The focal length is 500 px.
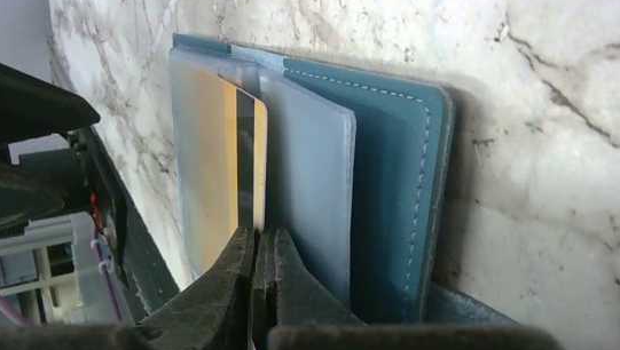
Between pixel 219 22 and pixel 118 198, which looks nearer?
pixel 219 22

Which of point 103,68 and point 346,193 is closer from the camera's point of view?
point 346,193

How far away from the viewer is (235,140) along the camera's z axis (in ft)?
0.50

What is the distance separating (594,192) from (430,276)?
0.04 metres

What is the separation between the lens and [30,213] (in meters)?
0.16

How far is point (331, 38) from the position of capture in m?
0.12

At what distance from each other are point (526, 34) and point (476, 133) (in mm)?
19

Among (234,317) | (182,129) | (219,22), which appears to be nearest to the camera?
(234,317)

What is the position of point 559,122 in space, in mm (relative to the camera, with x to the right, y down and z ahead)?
(38, -8, 78)

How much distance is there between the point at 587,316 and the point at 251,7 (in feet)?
0.41

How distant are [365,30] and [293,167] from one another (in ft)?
0.13

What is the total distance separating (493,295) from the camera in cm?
9.5

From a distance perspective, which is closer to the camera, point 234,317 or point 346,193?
point 234,317

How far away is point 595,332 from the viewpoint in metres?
0.08

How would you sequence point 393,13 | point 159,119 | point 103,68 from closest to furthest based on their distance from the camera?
point 393,13 → point 159,119 → point 103,68

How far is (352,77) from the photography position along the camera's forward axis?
114 millimetres

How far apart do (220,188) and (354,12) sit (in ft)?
0.26

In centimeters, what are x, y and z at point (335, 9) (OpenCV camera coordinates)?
(0.6, -4.0, 12.0)

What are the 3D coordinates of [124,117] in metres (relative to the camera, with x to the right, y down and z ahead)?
(-0.129, -0.040, 0.338)

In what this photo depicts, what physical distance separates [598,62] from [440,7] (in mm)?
31

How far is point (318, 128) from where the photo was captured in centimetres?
12.0

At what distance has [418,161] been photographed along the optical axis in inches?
3.86

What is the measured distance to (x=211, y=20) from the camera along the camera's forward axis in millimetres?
184
